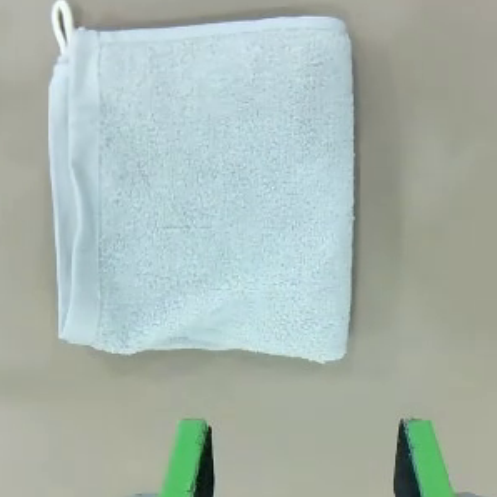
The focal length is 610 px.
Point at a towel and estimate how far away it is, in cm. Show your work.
Location: (205, 182)
Endpoints: (193, 349), (207, 24)
Size in pixels = √((207 - 193)² + (349 - 24)²) = 325 px
Physical size ≈ 19.0 cm
Depth = focal length · physical size / size in pixels = 610 · 19.0 / 325 = 35.7 cm
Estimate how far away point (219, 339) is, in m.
0.36
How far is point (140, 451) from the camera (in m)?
0.38
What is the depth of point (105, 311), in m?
0.36
